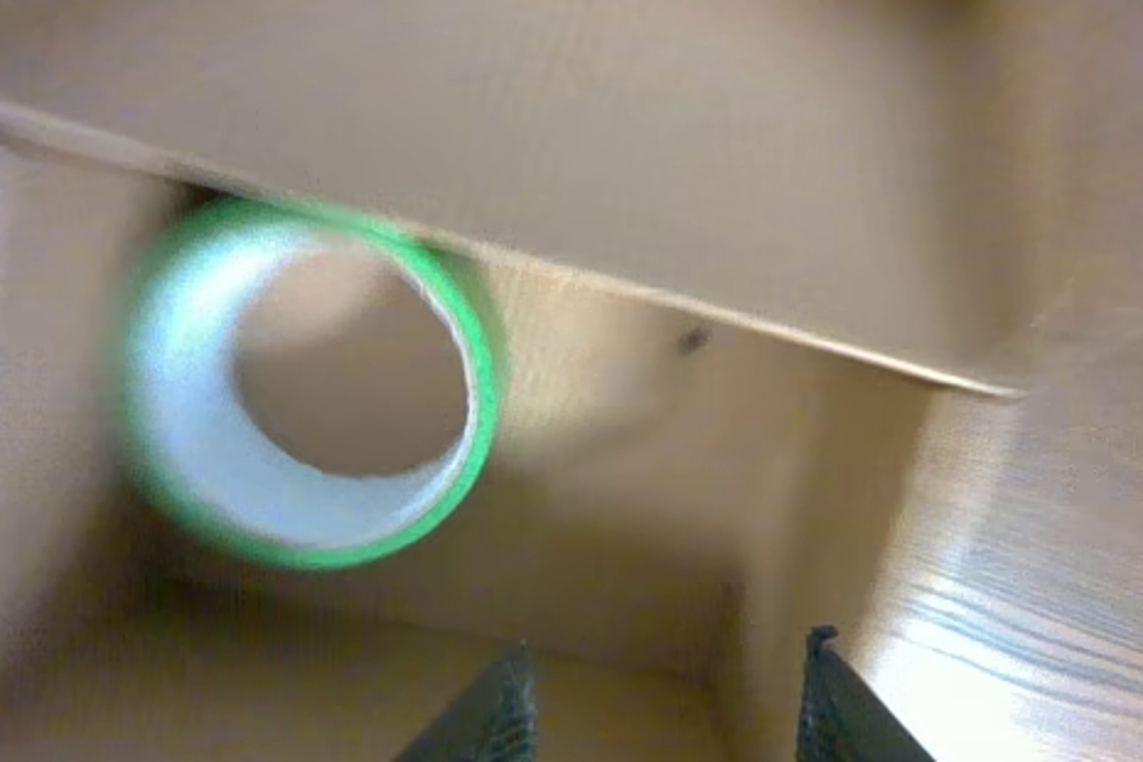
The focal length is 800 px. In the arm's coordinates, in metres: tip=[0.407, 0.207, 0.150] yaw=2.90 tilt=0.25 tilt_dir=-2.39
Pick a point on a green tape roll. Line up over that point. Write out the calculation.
Green tape roll: pixel (286, 514)
Where the gripper would land: (601, 395)
Gap right in the image ≈ -0.086 m
Gap up in the image ≈ -0.025 m
Image right, in the arm's axes = (cos(yaw), sin(yaw)) = (cos(2.90), sin(2.90)) = (-0.971, 0.239)
Image up, in the arm's axes = (-sin(yaw), cos(yaw)) = (-0.239, -0.971)
Move = gap right × image right + gap up × image up = -0.086 × (-0.971, 0.239) + (-0.025) × (-0.239, -0.971) = (0.089, 0.004) m
Goal = tip + move = (0.407, 0.207) + (0.089, 0.004) = (0.496, 0.211) m
Distance to move = √(0.089² + 0.004²) = 0.089 m
Lined up already (within 0.02 m)? 0.089 ≥ 0.02, so no
